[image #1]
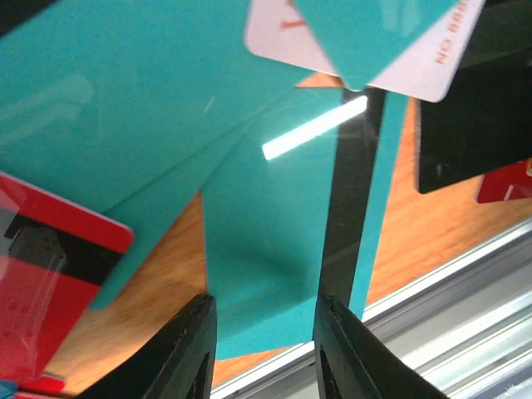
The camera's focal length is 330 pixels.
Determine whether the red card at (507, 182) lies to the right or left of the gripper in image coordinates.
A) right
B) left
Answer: A
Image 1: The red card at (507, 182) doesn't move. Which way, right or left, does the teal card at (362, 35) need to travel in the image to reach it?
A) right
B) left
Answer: A
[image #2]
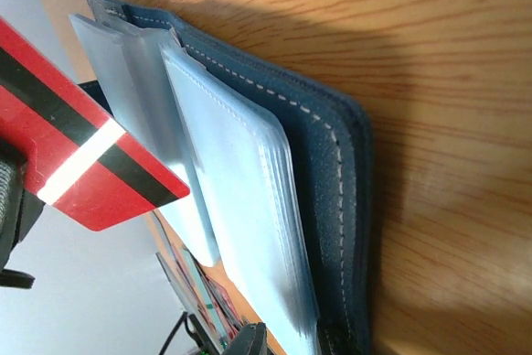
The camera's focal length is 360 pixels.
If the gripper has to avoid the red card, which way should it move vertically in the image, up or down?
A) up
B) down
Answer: B
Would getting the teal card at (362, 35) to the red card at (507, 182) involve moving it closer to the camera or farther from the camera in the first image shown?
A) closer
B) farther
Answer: B
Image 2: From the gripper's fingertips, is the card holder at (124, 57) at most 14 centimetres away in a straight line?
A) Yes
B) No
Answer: A
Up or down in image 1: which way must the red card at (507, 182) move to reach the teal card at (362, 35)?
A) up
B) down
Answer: A
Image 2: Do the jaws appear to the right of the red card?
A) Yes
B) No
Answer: A
